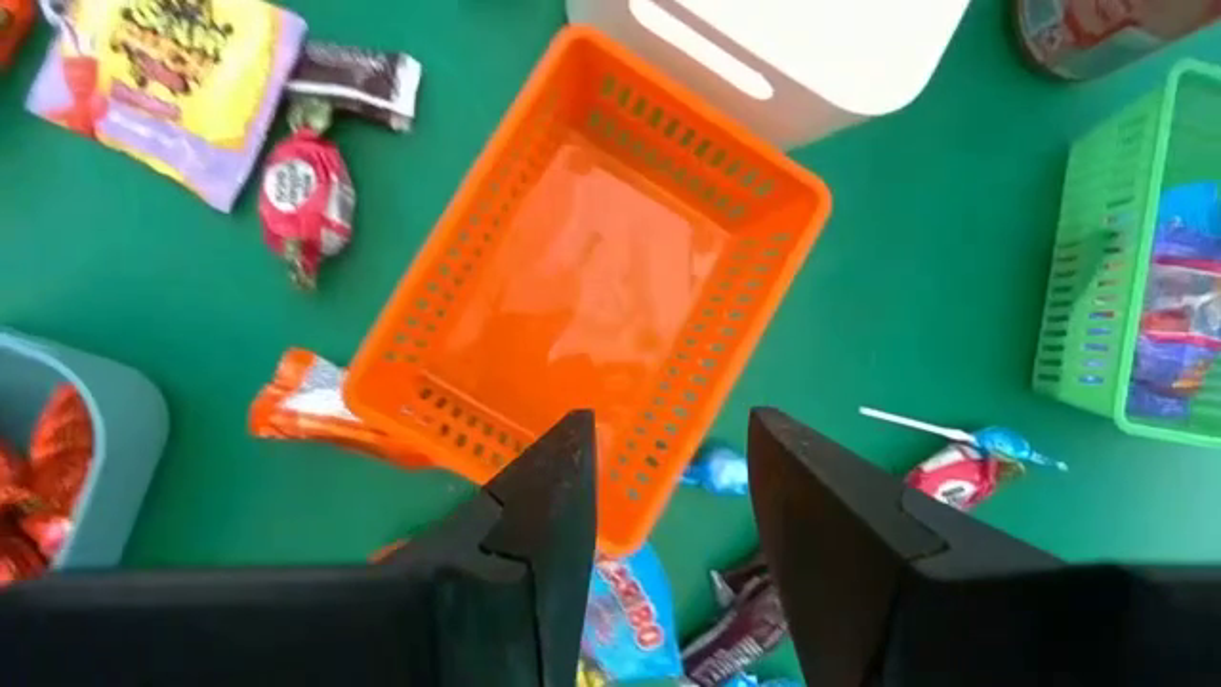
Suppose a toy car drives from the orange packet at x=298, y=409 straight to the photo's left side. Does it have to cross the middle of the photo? no
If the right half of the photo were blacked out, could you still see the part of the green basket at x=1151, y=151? no
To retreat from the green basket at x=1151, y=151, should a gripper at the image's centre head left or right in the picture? left
